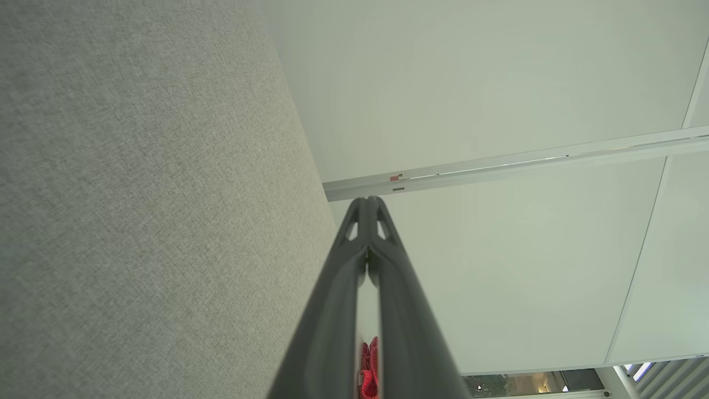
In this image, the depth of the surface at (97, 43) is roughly 5.5 in.
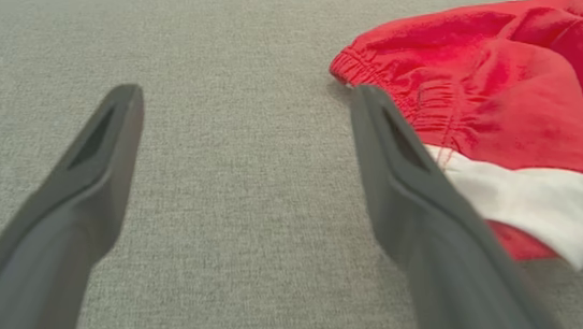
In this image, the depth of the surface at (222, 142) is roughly 11.6 in.
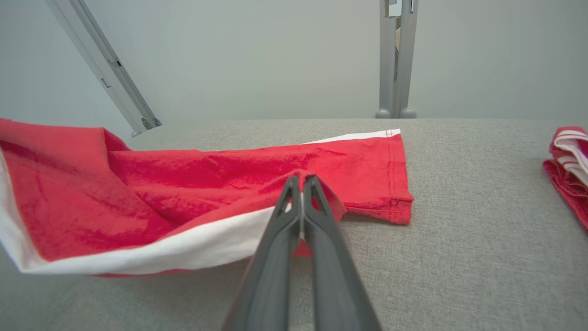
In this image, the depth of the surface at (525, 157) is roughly 9.5 in.
